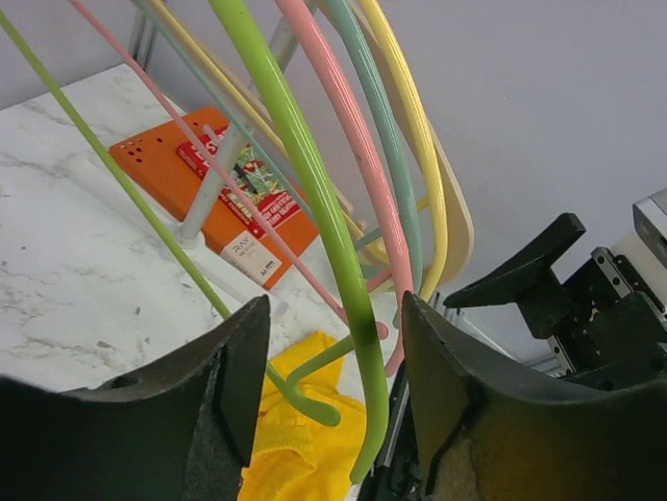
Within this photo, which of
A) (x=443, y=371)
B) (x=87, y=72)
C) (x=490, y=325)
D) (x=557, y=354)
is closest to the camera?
(x=443, y=371)

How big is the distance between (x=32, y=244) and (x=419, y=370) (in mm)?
543

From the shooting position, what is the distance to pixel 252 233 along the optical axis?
0.659 meters

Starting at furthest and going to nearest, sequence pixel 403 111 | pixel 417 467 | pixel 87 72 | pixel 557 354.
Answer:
1. pixel 87 72
2. pixel 417 467
3. pixel 557 354
4. pixel 403 111

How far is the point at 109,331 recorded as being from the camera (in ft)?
1.599

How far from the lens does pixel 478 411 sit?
6.9 centimetres

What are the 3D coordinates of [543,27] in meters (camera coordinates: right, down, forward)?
(0.263, -0.289, 0.521)

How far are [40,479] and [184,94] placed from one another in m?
0.841

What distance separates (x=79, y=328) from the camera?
0.472 meters

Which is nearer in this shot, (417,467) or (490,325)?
(417,467)

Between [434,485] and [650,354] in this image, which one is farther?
[650,354]

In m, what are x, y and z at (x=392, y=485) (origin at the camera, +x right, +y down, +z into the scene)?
(0.076, 0.336, 0.583)

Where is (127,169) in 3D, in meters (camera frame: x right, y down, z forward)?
(-0.314, -0.122, 0.602)

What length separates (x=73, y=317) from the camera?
474mm

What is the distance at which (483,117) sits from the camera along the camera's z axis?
0.617 metres

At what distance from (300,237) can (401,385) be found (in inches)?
12.11

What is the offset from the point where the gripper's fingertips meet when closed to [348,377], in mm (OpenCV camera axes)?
(16, 178, 493)

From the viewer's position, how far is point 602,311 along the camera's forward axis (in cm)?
29.3

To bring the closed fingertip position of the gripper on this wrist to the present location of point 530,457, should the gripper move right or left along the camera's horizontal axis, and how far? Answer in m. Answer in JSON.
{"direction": "right", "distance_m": 0.028}

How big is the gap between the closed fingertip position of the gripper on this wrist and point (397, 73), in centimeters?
11.5

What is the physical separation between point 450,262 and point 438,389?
0.526 ft

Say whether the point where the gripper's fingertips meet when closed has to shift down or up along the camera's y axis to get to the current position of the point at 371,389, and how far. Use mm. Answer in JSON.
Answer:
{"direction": "down", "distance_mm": 33}

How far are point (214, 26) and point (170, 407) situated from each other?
0.748 m

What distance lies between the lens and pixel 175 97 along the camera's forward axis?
0.783 m

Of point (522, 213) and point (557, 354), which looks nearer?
point (557, 354)

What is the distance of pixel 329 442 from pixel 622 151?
0.576 meters

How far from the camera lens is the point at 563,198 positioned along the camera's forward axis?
65.4 centimetres
